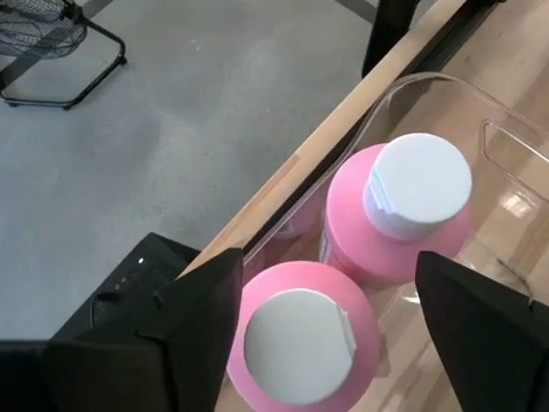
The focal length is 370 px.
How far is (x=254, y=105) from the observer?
1258 mm

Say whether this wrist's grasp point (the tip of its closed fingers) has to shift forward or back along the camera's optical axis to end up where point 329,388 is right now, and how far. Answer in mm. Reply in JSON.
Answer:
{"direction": "back", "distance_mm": 23}

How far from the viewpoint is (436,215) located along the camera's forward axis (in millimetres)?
94

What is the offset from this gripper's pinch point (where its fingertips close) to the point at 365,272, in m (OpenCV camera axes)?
(0.013, 0.002, 0.014)

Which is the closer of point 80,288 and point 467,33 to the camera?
point 467,33

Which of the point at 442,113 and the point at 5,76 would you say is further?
the point at 5,76

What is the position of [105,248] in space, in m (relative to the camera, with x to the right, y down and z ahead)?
(-0.505, 0.129, 1.143)

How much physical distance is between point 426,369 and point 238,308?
0.614ft

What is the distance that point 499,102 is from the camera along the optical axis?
0.28 m

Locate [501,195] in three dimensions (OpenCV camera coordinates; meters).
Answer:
(0.167, -0.008, 0.261)

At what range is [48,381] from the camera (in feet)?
0.12

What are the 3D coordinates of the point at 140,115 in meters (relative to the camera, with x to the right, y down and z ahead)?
(-0.451, -0.307, 1.282)

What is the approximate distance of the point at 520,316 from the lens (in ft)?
0.21

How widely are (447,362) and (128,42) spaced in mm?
1554

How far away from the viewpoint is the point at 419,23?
29.6 cm

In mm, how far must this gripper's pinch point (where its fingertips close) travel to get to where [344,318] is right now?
18

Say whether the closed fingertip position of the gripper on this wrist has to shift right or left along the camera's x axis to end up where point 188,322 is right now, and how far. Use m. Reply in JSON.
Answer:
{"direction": "left", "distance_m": 0.033}

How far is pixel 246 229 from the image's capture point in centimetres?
26.5

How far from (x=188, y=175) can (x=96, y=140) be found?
1.130ft

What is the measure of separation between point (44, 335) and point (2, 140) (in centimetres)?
67.4

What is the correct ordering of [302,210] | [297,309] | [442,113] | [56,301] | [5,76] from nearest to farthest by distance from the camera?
1. [297,309]
2. [302,210]
3. [442,113]
4. [56,301]
5. [5,76]

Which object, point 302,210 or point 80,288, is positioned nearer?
point 302,210

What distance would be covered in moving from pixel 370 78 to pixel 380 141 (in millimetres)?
53

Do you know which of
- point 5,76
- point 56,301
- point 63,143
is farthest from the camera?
point 5,76

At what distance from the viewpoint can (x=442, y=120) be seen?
28.2 centimetres

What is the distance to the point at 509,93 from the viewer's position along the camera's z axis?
284 millimetres

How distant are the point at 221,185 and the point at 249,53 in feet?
1.67
